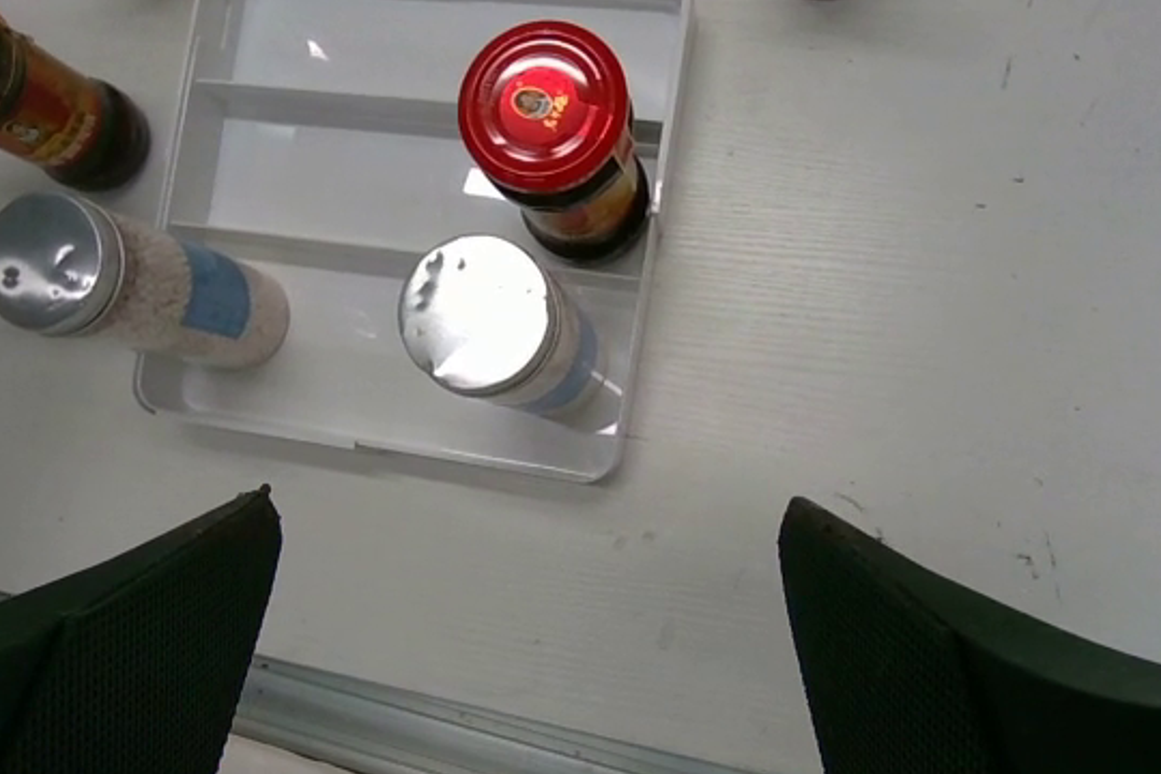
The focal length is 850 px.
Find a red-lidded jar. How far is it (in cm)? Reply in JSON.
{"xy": [545, 110], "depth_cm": 31.8}
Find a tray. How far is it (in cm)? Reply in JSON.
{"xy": [319, 164], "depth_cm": 48.0}
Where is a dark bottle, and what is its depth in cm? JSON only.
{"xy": [24, 104], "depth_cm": 42.2}
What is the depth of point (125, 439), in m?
0.500
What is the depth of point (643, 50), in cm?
44.9
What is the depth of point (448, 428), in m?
0.460
